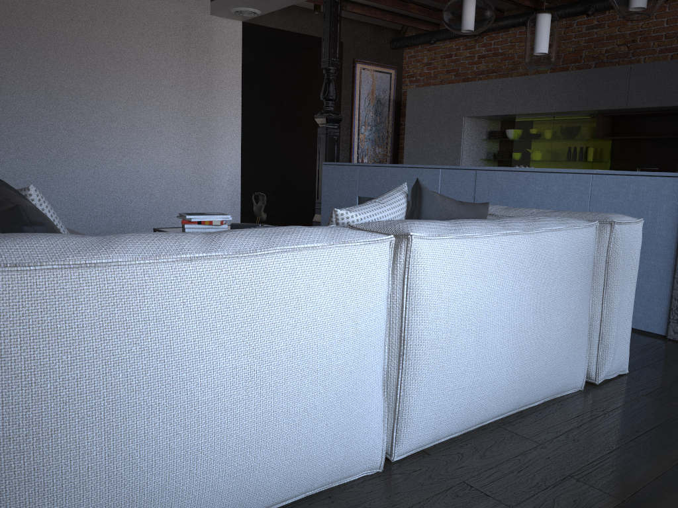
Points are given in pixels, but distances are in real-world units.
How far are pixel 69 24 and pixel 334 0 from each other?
2.59 metres

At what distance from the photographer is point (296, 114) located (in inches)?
340

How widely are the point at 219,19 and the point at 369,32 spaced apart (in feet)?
7.36

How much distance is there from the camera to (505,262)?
1812 mm

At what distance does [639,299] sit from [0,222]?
9.65 feet

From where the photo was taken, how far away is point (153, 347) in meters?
1.11

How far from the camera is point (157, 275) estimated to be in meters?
1.13

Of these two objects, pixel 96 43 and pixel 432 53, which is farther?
pixel 432 53

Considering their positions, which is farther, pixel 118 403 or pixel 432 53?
pixel 432 53

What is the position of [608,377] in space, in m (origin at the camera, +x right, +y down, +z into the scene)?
(1.08, 0.48, 2.36)

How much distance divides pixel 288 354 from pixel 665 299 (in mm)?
2456

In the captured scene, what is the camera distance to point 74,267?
1.04 metres

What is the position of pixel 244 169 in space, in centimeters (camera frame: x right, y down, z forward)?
(-159, -149, 992)

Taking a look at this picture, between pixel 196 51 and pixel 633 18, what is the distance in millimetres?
4635

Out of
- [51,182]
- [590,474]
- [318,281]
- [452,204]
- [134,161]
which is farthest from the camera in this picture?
[134,161]

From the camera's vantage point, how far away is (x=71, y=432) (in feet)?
3.37

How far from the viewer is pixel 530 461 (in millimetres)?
1685

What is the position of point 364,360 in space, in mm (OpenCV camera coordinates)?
(64, 257, 1473)

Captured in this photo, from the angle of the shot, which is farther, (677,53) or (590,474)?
(677,53)

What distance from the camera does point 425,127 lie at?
23.7 ft

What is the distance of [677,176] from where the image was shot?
291 centimetres

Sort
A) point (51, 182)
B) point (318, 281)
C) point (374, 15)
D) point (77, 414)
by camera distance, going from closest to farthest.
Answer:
point (77, 414) < point (318, 281) < point (51, 182) < point (374, 15)

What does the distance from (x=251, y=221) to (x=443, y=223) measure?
6.55 metres
